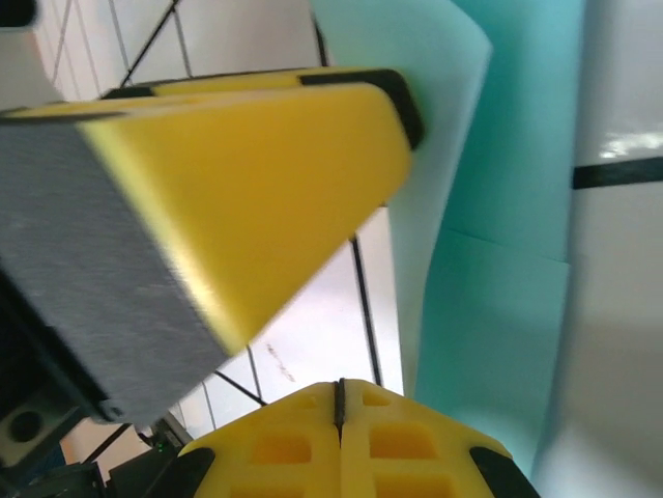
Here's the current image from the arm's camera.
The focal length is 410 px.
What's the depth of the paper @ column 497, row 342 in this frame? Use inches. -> 3.7 in.
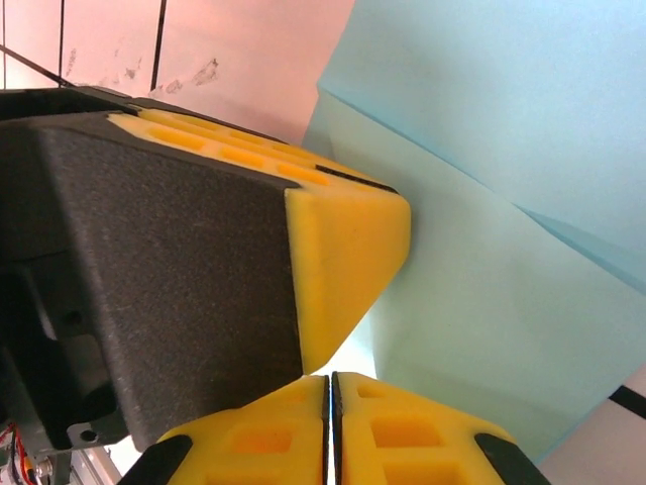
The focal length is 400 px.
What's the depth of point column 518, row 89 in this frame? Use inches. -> 3.2 in.
